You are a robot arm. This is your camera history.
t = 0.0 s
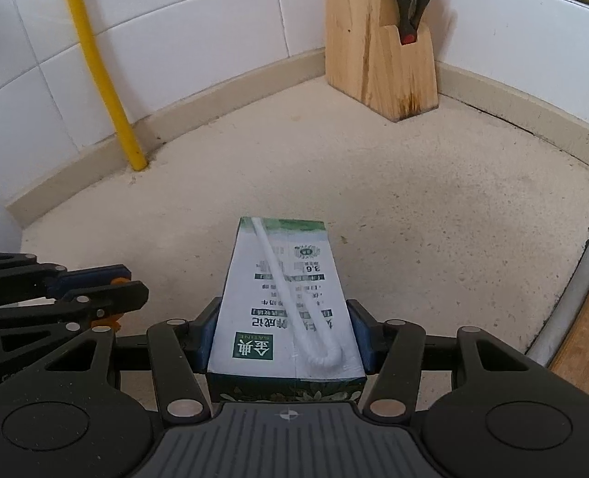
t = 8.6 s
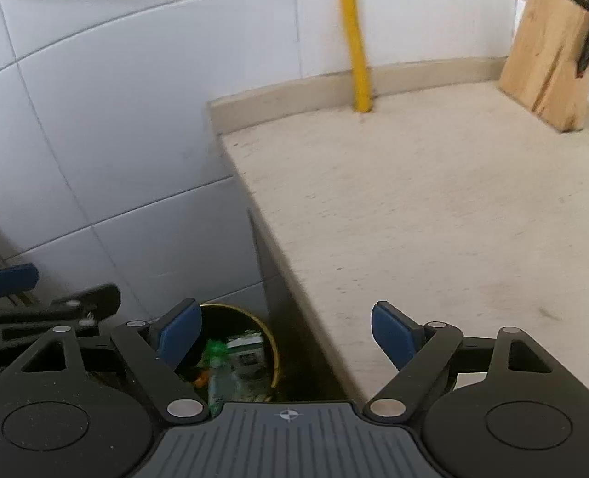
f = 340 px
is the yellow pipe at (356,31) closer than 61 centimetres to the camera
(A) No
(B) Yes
(B)
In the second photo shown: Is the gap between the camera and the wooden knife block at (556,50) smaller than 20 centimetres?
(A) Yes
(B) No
(B)
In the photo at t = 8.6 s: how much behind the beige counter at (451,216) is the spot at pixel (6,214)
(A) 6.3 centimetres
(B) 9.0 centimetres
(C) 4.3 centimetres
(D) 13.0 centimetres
(A)
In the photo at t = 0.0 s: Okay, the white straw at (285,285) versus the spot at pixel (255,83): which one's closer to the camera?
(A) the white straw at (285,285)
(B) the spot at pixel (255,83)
(A)
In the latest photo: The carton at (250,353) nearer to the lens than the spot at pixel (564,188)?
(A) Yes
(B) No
(B)
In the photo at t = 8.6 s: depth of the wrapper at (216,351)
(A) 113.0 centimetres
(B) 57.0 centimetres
(B)
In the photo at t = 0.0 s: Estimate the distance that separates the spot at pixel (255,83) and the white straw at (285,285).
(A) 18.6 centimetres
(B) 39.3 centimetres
(B)
